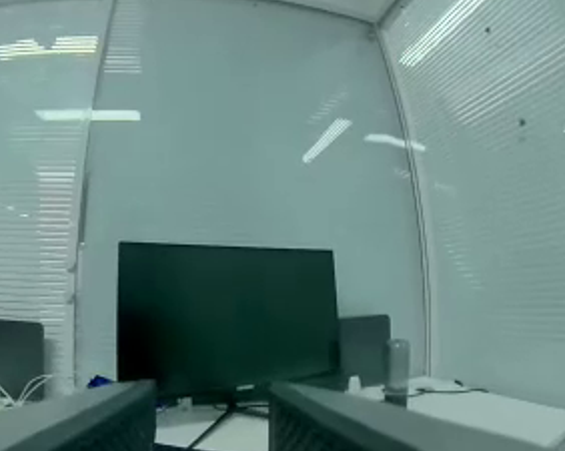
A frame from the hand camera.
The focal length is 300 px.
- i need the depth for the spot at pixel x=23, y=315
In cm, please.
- I'd say 66.6 cm.
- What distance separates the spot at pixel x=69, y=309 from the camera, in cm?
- The camera is 71.8 cm from the spot at pixel x=69, y=309.
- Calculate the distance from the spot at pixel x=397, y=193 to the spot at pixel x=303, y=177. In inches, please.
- Close to 16.6 in.
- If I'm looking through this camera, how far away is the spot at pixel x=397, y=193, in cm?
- Maybe 124.2 cm.
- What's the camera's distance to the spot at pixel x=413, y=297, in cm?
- Maybe 117.0 cm.
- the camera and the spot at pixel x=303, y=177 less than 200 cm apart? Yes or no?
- Yes
